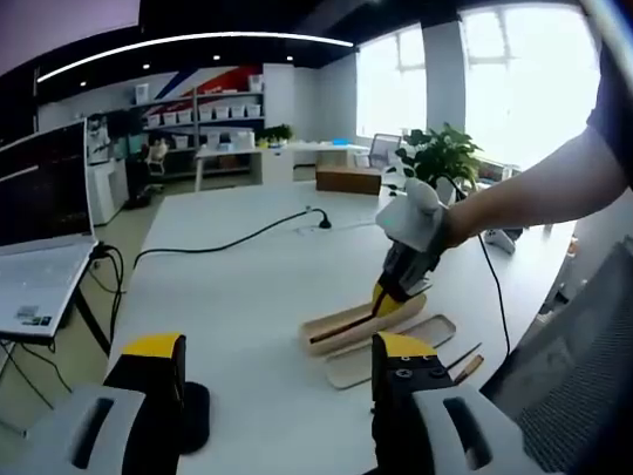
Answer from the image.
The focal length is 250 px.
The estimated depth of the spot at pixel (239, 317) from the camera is 0.39 m.
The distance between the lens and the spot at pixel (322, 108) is 5.95 m.
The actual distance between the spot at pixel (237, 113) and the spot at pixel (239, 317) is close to 6.10 m.
